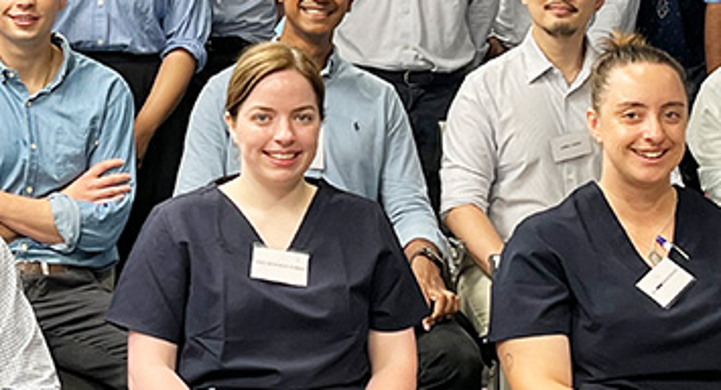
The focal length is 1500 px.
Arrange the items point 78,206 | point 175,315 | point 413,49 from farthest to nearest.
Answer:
1. point 413,49
2. point 78,206
3. point 175,315

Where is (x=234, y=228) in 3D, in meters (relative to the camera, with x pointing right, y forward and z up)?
(-0.23, 2.78, -0.06)

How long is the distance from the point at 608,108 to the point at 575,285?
34cm

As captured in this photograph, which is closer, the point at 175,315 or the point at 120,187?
the point at 175,315

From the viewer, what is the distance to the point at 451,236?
12.3ft

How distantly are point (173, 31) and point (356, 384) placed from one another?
1.51 m

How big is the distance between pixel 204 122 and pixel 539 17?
90cm

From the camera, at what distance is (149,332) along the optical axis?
8.88ft

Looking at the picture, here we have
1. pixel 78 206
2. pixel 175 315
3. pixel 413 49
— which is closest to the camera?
pixel 175 315

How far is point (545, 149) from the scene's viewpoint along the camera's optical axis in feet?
12.1

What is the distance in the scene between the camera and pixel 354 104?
363cm

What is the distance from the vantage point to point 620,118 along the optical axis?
2875mm

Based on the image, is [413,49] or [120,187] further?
[413,49]

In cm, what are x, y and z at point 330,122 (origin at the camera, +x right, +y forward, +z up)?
(-7, 362, 17)

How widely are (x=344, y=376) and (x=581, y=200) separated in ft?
1.89

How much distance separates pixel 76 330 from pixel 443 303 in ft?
2.72

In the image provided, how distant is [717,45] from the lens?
4626 mm

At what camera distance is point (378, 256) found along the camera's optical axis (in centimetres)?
281

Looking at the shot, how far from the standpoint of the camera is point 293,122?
9.11 feet

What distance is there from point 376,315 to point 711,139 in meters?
1.40

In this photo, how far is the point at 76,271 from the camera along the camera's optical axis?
134 inches

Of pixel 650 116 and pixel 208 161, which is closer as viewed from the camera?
pixel 650 116

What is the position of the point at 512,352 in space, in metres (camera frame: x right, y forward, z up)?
(0.28, 2.85, -0.29)
